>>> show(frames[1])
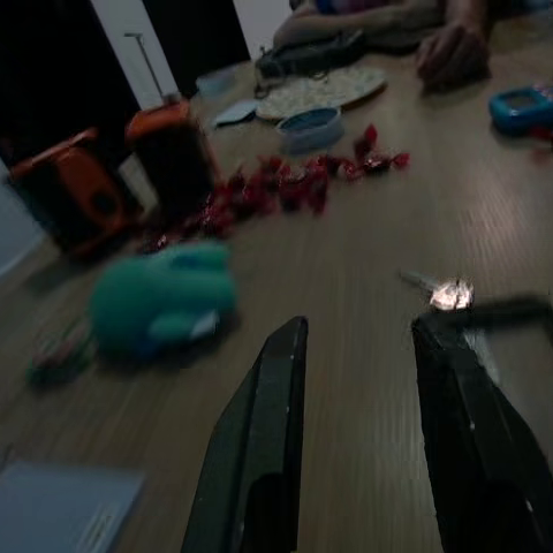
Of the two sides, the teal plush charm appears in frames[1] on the left.
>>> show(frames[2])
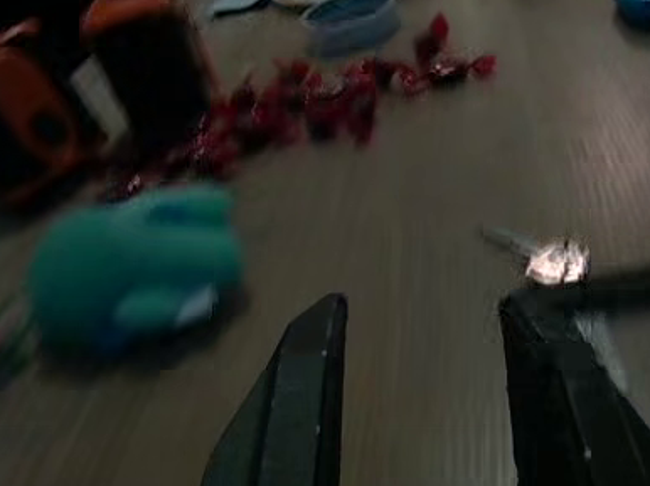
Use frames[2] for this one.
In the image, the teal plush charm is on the left.
